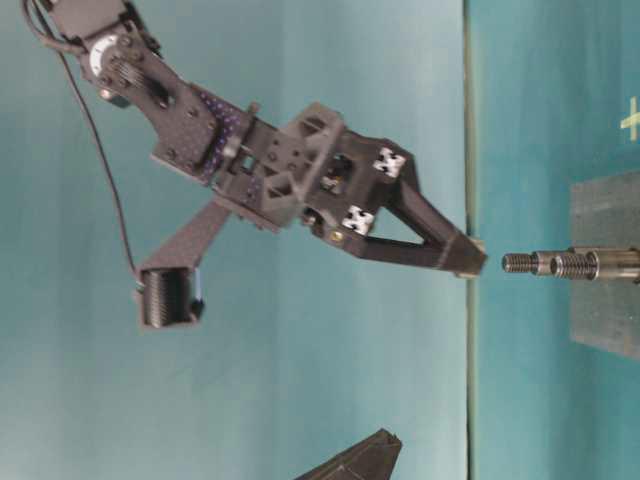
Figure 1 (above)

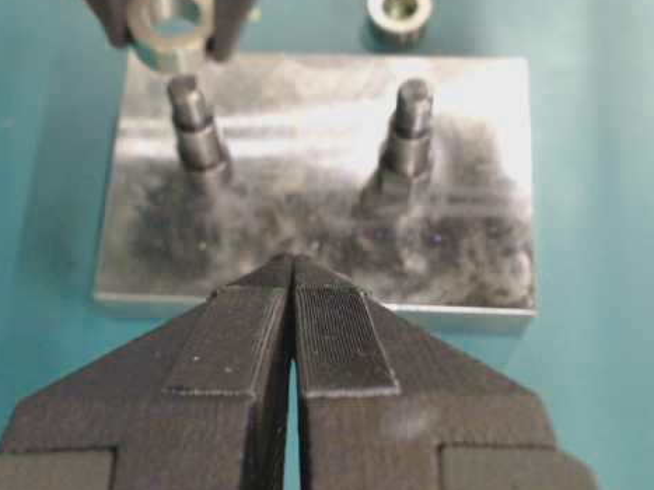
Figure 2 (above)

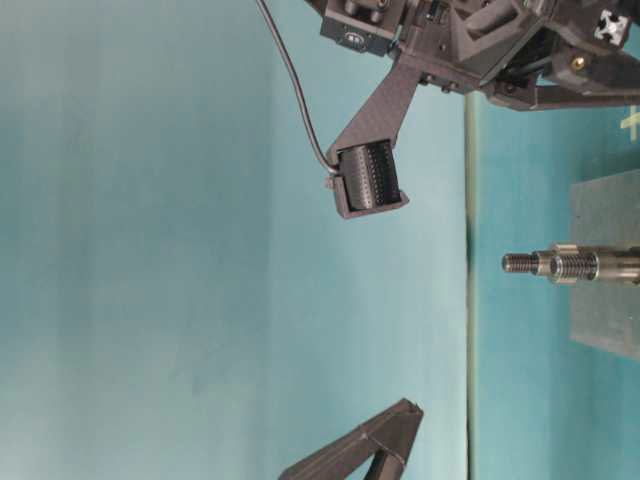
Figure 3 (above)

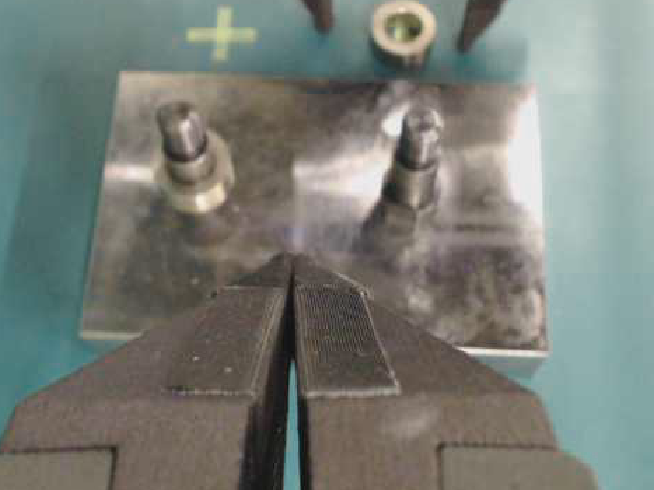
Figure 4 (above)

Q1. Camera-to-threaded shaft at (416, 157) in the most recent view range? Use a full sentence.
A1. The camera's distance to the threaded shaft at (416, 157) in the most recent view comes out to 25.4 centimeters.

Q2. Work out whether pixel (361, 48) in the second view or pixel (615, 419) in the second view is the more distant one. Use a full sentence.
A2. Given pixel (361, 48) in the second view and pixel (615, 419) in the second view, the farther one from the lens is pixel (361, 48) in the second view.

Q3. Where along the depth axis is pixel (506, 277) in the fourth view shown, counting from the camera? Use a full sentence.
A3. The distance from the camera to pixel (506, 277) in the fourth view shown is 28.5 centimeters.

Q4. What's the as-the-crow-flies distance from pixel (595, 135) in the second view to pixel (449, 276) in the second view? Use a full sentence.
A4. Measured in 3D, the distance from pixel (595, 135) in the second view to pixel (449, 276) in the second view is 9.4 centimeters.

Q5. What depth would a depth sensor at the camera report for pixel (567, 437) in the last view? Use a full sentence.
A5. Seen from the camera, pixel (567, 437) in the last view lies at a depth of 28.7 centimeters.

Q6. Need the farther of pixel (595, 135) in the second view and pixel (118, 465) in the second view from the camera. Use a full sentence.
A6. As for pixel (595, 135) in the second view and pixel (118, 465) in the second view, the farther away is pixel (595, 135) in the second view.

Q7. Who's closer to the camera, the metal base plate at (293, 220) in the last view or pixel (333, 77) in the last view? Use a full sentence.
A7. Of pixel (333, 77) in the last view and the metal base plate at (293, 220) in the last view, the one nearer the lens is the metal base plate at (293, 220) in the last view.

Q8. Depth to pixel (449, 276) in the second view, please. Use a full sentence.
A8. The distance between the lens and pixel (449, 276) in the second view is 29.6 centimeters.

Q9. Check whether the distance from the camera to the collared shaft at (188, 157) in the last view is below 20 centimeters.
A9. no

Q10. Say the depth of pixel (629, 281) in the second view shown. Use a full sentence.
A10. Pixel (629, 281) in the second view shown sits 31.9 centimeters from the camera.

